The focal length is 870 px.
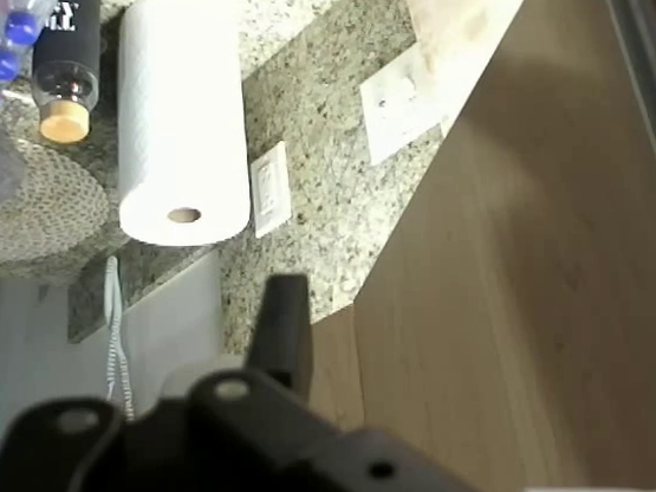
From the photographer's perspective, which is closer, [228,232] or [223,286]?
[228,232]

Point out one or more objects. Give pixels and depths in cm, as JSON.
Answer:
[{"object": "paper towel roll", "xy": [182, 115], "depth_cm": 104.3}]

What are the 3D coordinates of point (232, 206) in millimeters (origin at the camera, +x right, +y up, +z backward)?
(-115, 49, -1062)

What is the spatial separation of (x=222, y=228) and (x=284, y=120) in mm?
192

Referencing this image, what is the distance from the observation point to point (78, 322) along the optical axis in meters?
1.55

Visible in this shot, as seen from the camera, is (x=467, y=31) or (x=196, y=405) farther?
(x=467, y=31)

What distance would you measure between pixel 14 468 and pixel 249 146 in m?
1.16

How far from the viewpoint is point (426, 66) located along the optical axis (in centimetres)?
99.2

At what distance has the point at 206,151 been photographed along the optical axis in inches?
40.66

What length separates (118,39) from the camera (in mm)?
1166

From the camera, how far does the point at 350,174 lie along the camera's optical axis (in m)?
1.06

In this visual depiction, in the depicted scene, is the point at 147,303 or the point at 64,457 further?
the point at 147,303

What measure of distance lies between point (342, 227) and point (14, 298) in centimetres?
99.1

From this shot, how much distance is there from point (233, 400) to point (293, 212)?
3.350 feet

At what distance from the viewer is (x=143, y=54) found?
1.09 m

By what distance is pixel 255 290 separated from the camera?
1.16 m

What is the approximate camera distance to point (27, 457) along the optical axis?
4.08 inches

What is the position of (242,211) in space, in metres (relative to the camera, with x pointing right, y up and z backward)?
(-0.104, 0.044, -1.081)
